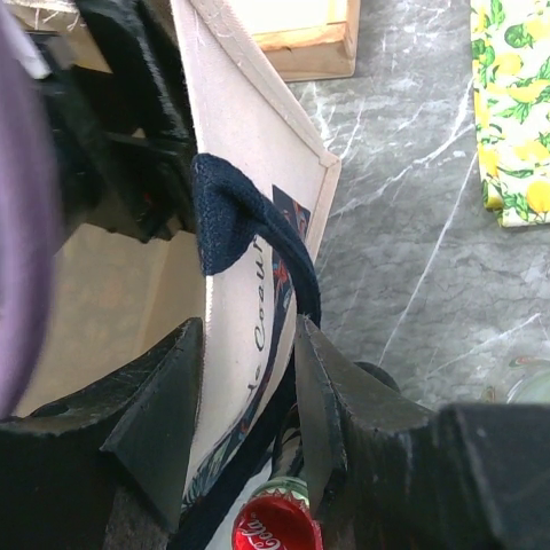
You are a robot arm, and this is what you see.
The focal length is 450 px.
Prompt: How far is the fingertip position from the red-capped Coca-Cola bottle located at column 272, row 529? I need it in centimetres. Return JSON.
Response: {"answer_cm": 6.0}

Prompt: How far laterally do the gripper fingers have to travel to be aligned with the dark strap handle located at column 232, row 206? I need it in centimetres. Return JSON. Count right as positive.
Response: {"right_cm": -0.5}

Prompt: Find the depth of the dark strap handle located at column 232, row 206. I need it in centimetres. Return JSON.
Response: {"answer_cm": 14.7}

